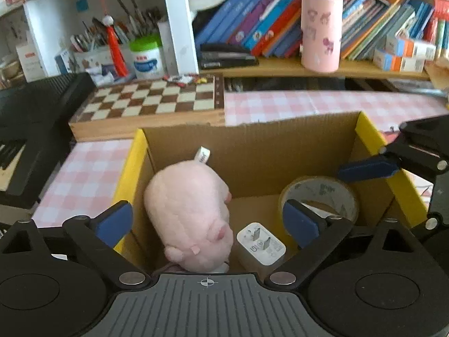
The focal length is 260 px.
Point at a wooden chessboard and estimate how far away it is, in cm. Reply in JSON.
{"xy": [152, 103], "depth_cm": 42.8}
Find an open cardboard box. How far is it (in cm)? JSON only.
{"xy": [252, 151], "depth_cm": 26.0}
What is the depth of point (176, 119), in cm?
39.7
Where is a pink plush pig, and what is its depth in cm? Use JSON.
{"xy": [189, 210], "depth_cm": 19.2}
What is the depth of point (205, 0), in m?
0.449
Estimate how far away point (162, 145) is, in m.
0.258
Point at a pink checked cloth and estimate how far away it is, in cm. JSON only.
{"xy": [84, 179], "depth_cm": 36.1}
